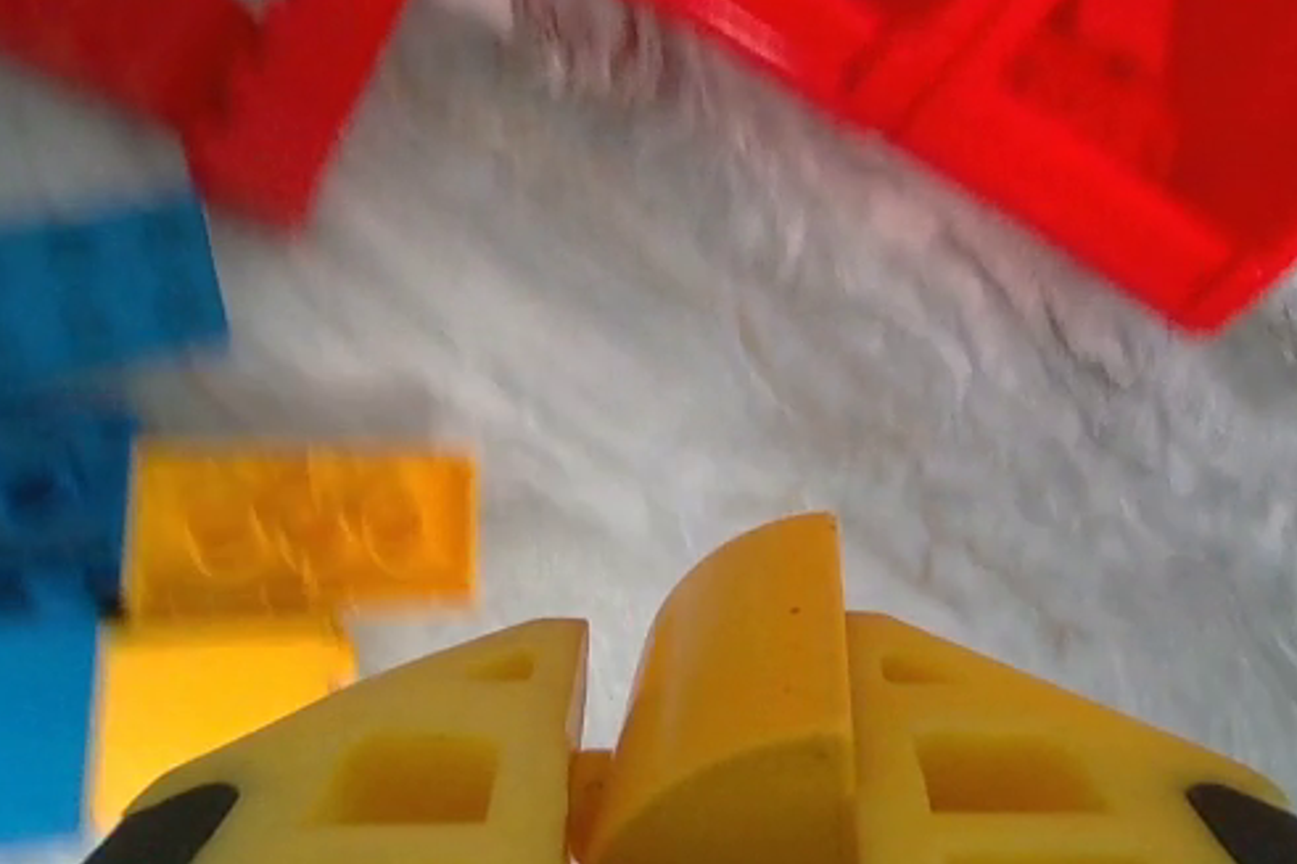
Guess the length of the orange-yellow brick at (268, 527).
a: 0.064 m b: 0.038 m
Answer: a
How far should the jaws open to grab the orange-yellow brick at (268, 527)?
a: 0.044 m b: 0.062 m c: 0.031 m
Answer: c
